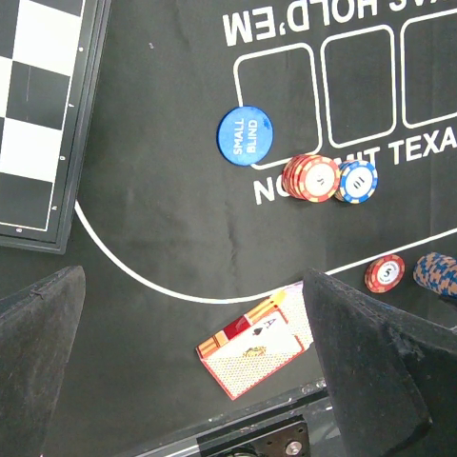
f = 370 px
How far ahead of the fingertips, along the approach axis, is the blue disc at (246, 133), in cm?
18.3 cm
The blue disc at (246, 133) sideways from the fingers: how far, in cm?
right by 4.2 cm
